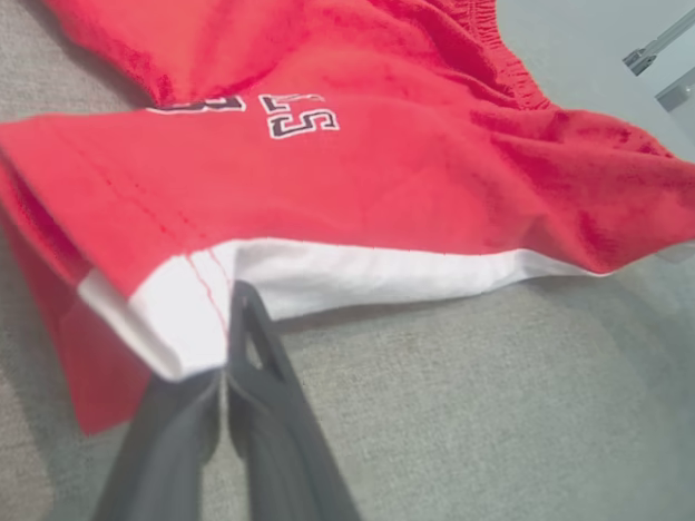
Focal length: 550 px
I wonder if the shorts at (364, 166) is further away from the camera than the point at (324, 274). True or false?
Answer:
True.
I wonder if the point at (640, 5) is further away from the camera than the point at (10, 450). True or false?
Answer:
True.
I wonder if the point at (691, 55) is further away from the camera than the point at (541, 367). True or false?
Answer:
True.
I wonder if the point at (679, 502) is further away from the camera than the point at (481, 377). True or false?
Answer:
True.
